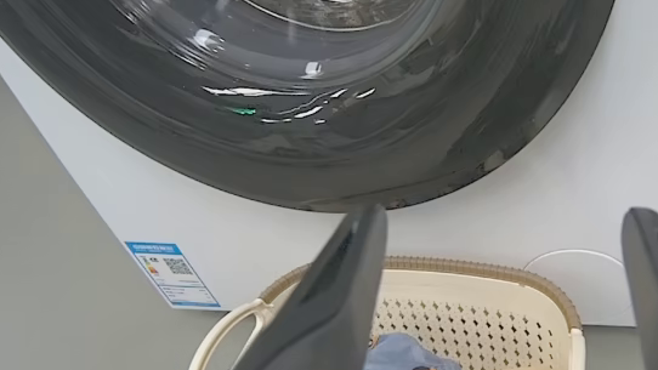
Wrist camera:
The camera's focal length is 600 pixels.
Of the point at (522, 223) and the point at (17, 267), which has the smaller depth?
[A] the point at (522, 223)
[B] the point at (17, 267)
[A] the point at (522, 223)

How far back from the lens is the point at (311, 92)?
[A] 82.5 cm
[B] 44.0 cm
[B] 44.0 cm

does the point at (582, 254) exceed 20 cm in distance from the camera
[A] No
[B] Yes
[B] Yes

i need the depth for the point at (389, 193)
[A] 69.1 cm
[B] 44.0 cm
[B] 44.0 cm

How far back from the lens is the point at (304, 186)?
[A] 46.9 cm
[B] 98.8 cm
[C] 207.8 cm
[A] 46.9 cm

